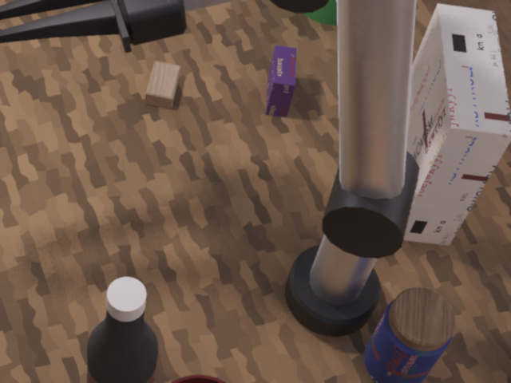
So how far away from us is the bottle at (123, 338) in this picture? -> Roughly 74.9 cm
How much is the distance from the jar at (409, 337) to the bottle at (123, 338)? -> Roughly 28.1 cm
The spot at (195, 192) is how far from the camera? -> Roughly 106.8 cm
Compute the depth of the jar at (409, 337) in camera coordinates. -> Roughly 87.7 cm
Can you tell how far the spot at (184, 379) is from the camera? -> Roughly 85.5 cm
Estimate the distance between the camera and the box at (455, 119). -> Roughly 91.4 cm
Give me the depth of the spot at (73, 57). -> Roughly 115.9 cm
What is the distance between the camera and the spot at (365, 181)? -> Roughly 80.2 cm
